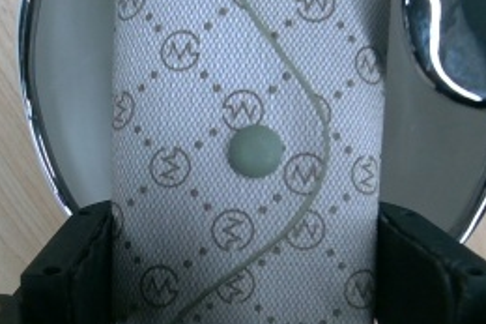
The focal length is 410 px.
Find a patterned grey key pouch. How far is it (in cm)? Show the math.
Position in the image: (251, 88)
Edges: (114, 168), (376, 170)
Span in pixels = sqrt((376 - 114)^2 + (170 - 168)^2) = 262 px
True span: about 5.4 cm
Distance from the camera = focal length * true span / span in pixels = 410 * 5.4 / 262 = 8.5 cm
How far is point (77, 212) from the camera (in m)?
0.101
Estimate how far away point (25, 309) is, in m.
0.066
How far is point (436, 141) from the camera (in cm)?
11.6
